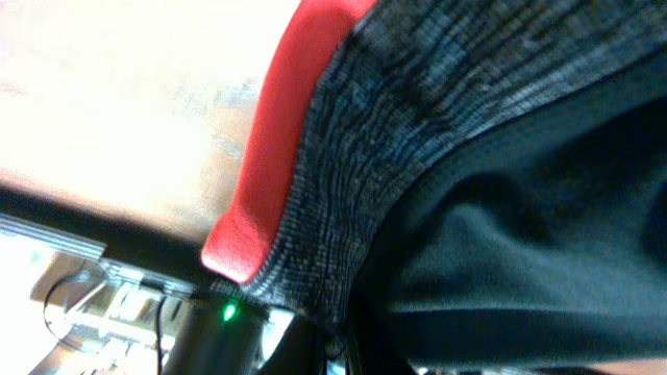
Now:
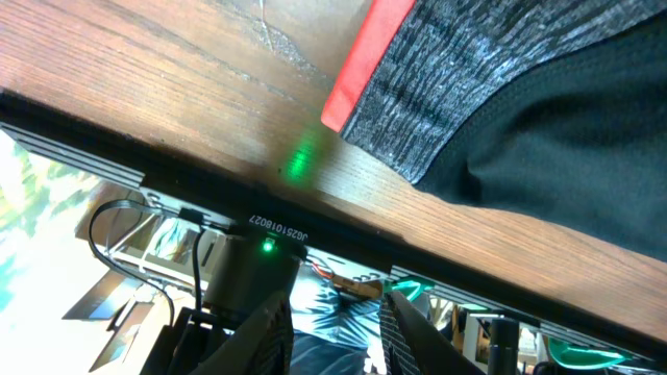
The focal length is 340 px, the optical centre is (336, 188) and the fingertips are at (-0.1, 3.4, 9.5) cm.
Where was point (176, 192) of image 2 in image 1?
[137, 263]
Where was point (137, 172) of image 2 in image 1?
[97, 244]
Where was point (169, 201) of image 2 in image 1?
[129, 272]
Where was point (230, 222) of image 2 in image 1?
[192, 290]
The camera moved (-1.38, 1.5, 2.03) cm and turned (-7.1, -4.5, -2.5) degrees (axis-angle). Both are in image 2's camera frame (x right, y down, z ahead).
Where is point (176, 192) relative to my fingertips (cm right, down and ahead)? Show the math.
In image 1: (137, 263)
Lens distortion: small
With the camera's turn undone = (137, 263) rotated by (7.1, 4.5, 2.5) degrees = (172, 210)
Parallax in y = 210 − 192 = 18 px
Pixels from centre = 210 − 188 = 22 px
Depth = (focal length × move down − pixels from centre × move ahead) / parallax = (340 × 1.5 − 22 × 2.03) / 18 = (510 − 44.66) / 18 = 465.34 / 18 = 25.9 cm
Right of the camera = (x − centre x) × depth / focal length = (176 − 336) × 25.9 / 340 = -12.2 cm
Down from the camera = (y − centre y) × depth / focal length = (192 − 188) × 25.9 / 340 = 0.3 cm
From the fingertips = (right, down, depth) − fingertips = (-12.2, 0.3, 25.9) − (-0.1, 3.4, 9.5) = (-12.1, -3.1, 16.4) cm
Would closing now pinch that exact spot? no
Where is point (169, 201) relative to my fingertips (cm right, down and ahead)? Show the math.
In image 1: (129, 272)
Lens distortion: small
With the camera's turn undone = (129, 272) rotated by (7.1, 4.5, 2.5) degrees = (165, 218)
Parallax in y = 218 − 201 = 17 px
Pixels from centre = 218 − 188 = 30 px
Depth = (focal length × move down − pixels from centre × move ahead) / parallax = (340 × 1.5 − 30 × 2.03) / 17 = (510 − 60.9) / 17 = 449.1 / 17 = 26.4 cm
Right of the camera ≈ -13.1 cm
Down from the camera ≈ 1.1 cm
From the fingertips = (right, down, depth) − fingertips = (-13.1, 1.1, 26.4) − (-0.1, 3.4, 9.5) = (-13.0, -2.3, 16.9) cm
Would closing now pinch that exact spot? no
